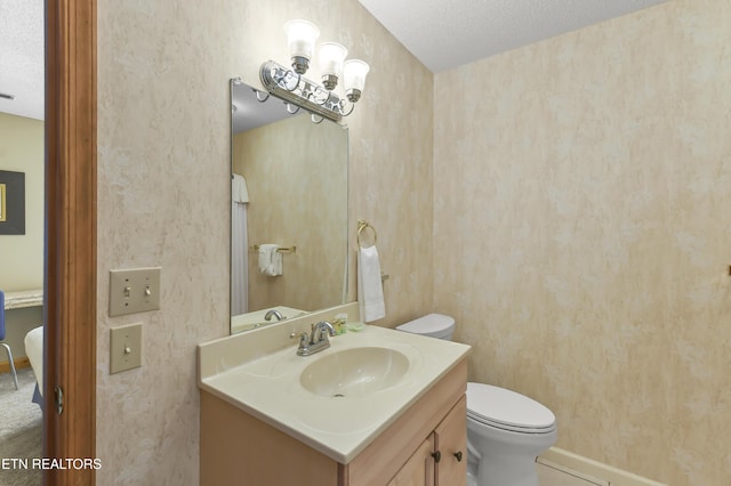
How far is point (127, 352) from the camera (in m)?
0.787
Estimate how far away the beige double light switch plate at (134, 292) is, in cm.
80.0
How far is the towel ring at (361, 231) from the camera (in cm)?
157.5
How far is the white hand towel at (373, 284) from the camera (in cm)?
152.4
